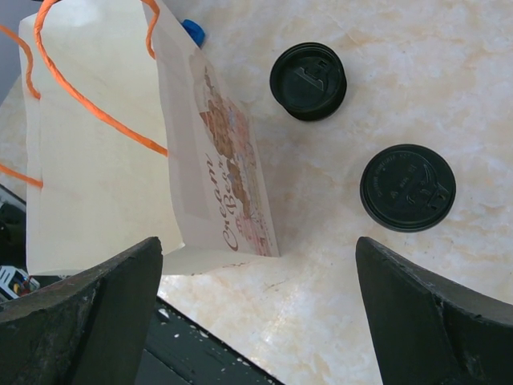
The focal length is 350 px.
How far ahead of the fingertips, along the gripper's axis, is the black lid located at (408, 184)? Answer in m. around 0.144 m
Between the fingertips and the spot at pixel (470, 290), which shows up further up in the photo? the fingertips
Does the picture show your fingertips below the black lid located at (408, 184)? yes
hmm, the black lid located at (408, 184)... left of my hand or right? right
